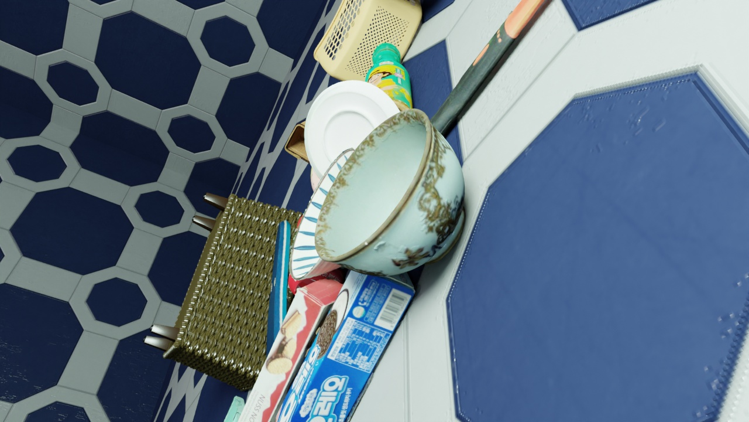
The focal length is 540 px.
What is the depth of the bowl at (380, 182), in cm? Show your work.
Opposite edges: (392, 115), (392, 275)
True size ~ 15.0 cm
Size in pixels = 275 - 115 = 160 px
Distance = focal length * true size / size in pixels = 540 * 15.0 / 160 = 50.6 cm
